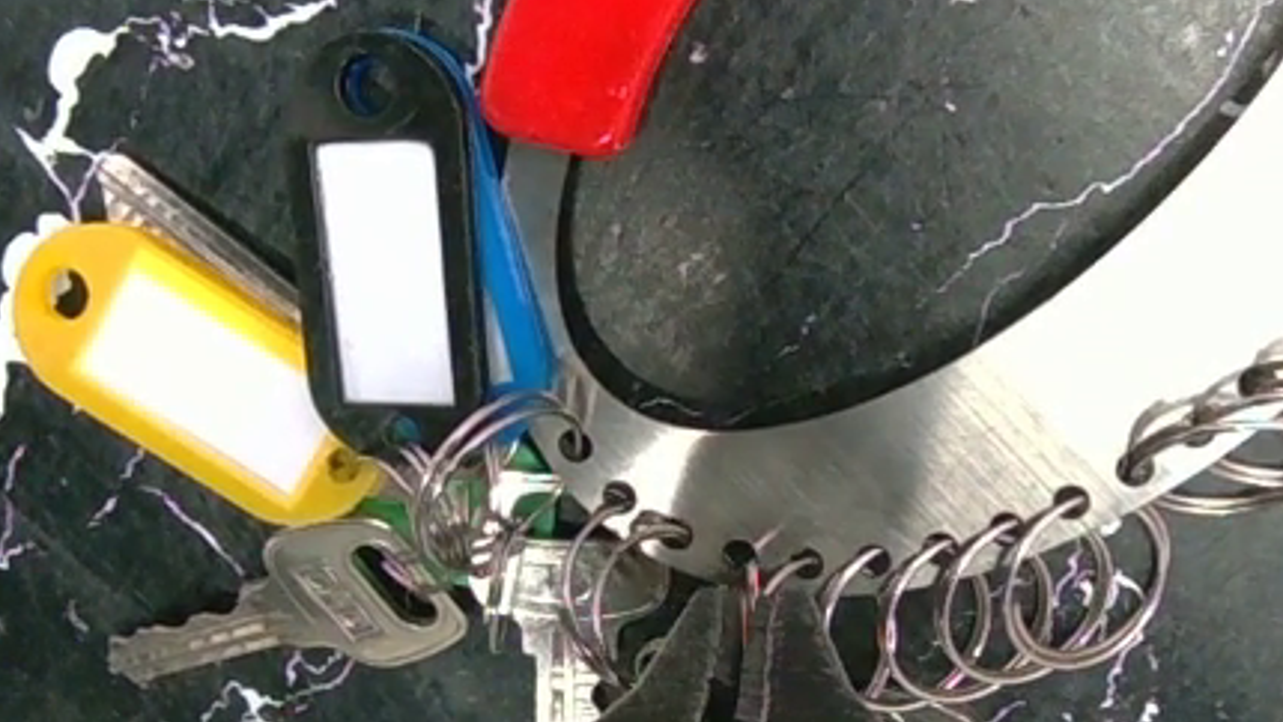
Input: So how long's the yellow tag at pixel (150, 341)?
Output: In the real world, the longest dimension of the yellow tag at pixel (150, 341) is about 50 millimetres.
Input: Width across the yellow tag at pixel (150, 341), please.
Output: The estimated width of the yellow tag at pixel (150, 341) is 23 millimetres.
